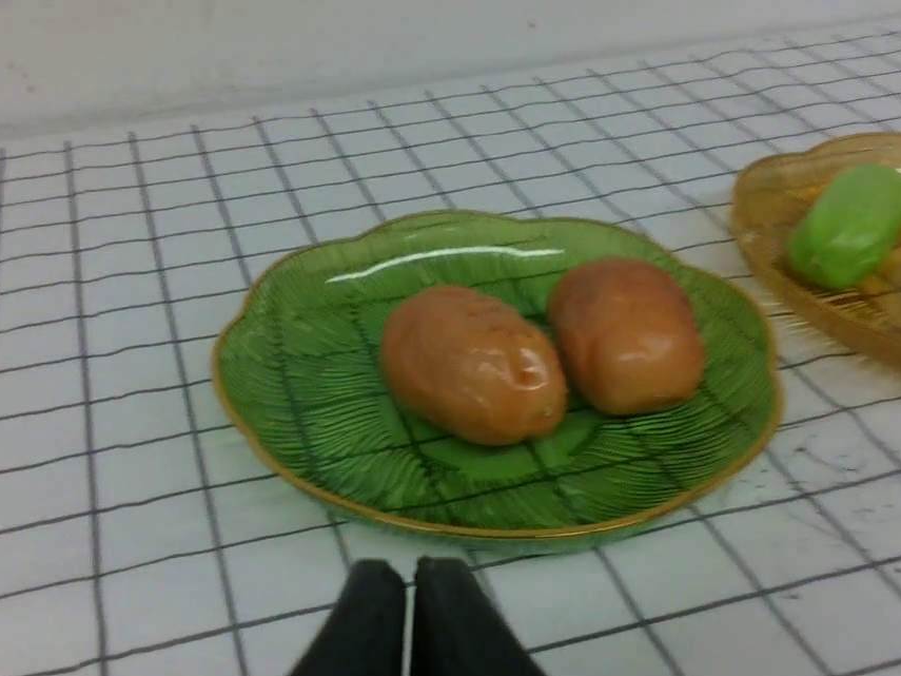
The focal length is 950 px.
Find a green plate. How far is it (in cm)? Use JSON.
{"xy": [568, 491], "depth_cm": 40.0}
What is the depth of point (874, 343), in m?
0.43
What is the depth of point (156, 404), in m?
0.46
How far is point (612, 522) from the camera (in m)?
0.33
